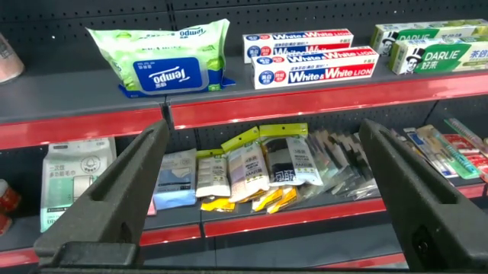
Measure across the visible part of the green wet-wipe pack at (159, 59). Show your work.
Actual size ≈ 16.5 cm
Endpoints: (109, 63), (223, 55)
Size in the image = √((223 − 109)² + (63 − 55)²) = 114 px
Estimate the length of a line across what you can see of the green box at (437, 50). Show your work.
Actual size ≈ 5.8 cm
Endpoints: (437, 39), (439, 71)
Size in the image = √((439 − 437)² + (71 − 39)²) = 32 px
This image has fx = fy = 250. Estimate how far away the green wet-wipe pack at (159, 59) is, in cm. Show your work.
Distance = focal length × actual size / size in the image = 250 × 16.5 / 114 = 36.2 cm
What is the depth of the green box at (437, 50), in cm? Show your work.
Distance = focal length × actual size / size in the image = 250 × 5.8 / 32 = 45.3 cm
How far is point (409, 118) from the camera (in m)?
0.930
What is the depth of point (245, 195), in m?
0.695
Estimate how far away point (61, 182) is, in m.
0.697
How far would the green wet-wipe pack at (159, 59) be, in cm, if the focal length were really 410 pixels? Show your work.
Distance = focal length × actual size / size in the image = 410 × 16.5 / 114 = 59.3 cm
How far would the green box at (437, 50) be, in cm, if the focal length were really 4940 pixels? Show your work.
Distance = focal length × actual size / size in the image = 4940 × 5.8 / 32 = 895.4 cm
